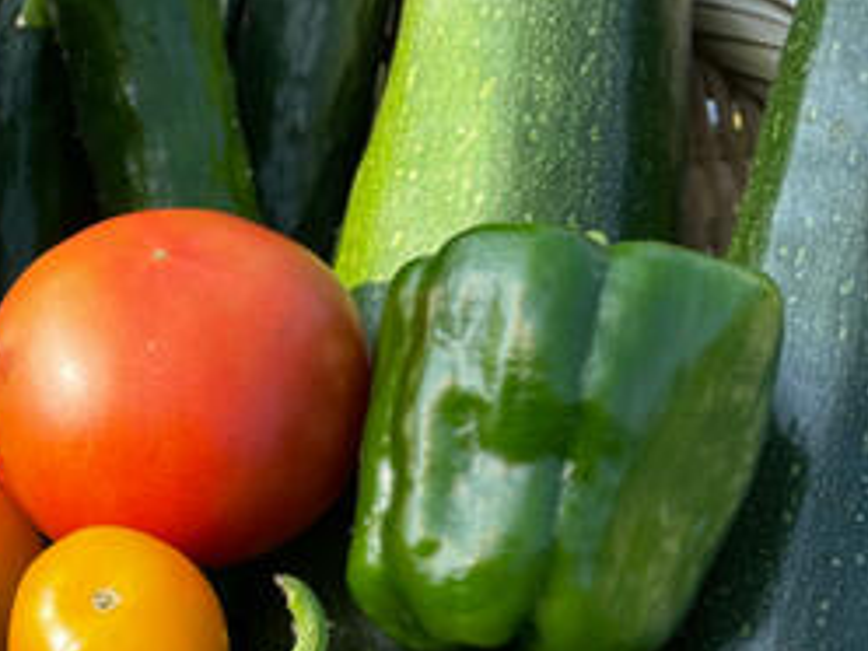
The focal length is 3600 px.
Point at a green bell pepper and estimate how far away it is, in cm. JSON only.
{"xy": [558, 442], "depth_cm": 66.7}
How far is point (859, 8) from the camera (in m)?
0.746
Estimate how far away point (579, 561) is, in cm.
66.3
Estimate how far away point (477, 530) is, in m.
0.668
